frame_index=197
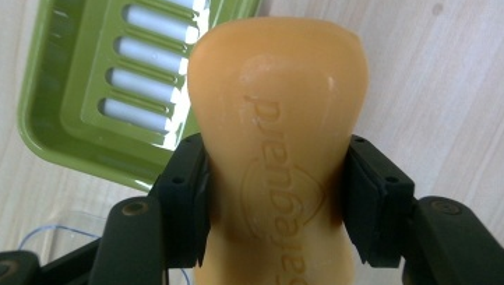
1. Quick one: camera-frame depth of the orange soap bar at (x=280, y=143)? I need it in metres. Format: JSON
{"estimate_m": 0.070}
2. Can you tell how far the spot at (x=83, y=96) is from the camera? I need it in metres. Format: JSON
{"estimate_m": 0.161}
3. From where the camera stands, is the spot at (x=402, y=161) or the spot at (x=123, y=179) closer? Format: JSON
{"estimate": "spot at (x=123, y=179)"}
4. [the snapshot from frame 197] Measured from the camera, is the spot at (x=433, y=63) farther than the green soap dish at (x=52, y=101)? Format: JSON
{"estimate": true}
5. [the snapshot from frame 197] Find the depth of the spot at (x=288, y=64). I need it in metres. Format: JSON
{"estimate_m": 0.067}
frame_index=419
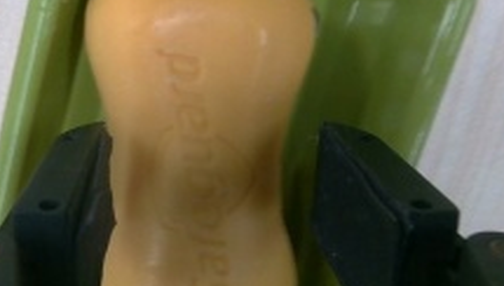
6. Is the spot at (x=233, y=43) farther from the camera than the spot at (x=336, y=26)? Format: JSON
{"estimate": false}
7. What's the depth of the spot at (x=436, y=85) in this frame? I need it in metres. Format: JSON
{"estimate_m": 0.119}
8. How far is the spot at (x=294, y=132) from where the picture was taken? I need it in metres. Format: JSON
{"estimate_m": 0.134}
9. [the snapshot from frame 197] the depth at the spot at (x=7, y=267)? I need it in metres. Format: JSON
{"estimate_m": 0.052}
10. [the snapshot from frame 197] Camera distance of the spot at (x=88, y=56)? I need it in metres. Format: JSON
{"estimate_m": 0.157}
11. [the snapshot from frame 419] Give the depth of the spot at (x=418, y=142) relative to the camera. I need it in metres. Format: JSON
{"estimate_m": 0.121}
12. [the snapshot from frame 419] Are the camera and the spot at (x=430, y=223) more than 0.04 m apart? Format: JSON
{"estimate": true}
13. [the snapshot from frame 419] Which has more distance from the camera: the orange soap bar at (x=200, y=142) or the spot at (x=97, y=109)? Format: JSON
{"estimate": "spot at (x=97, y=109)"}
